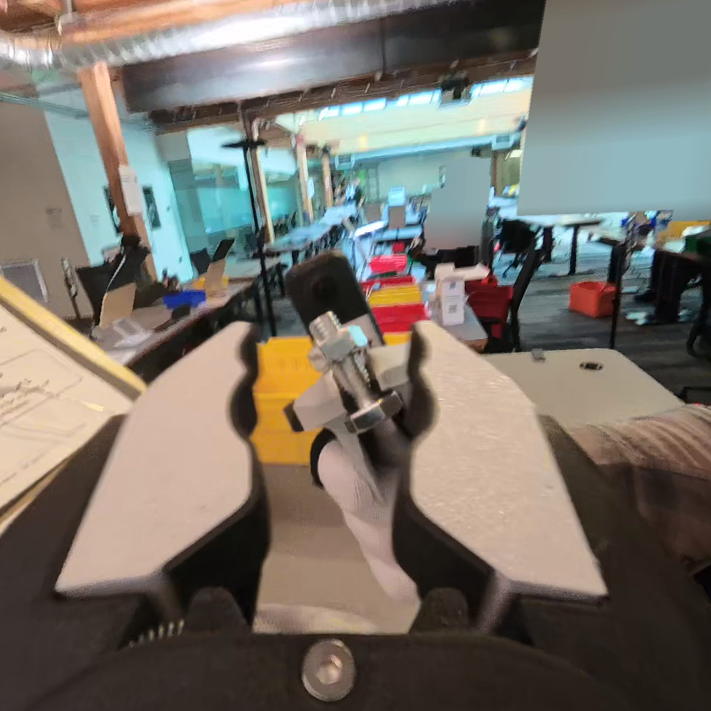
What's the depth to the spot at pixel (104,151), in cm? 403.7 centimeters
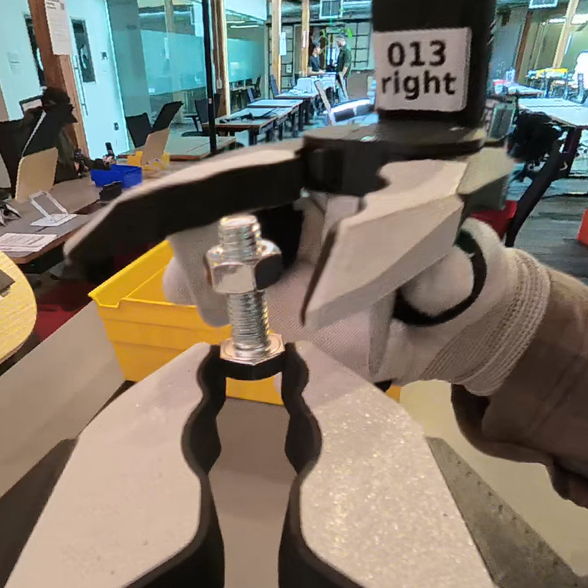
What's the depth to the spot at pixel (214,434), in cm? 9.9 centimeters
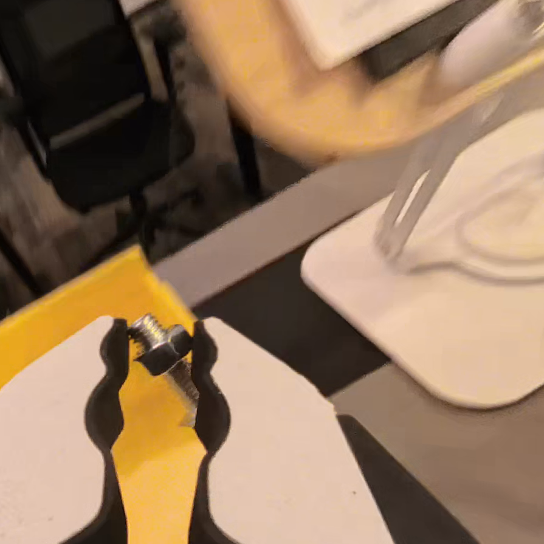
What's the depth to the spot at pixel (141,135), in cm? 179.7 centimeters
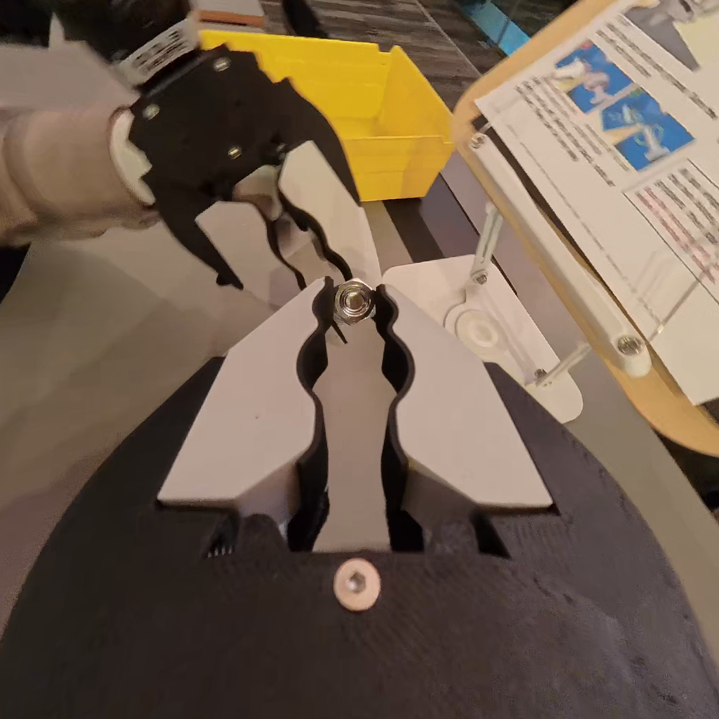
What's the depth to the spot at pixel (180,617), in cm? 5.0 centimeters
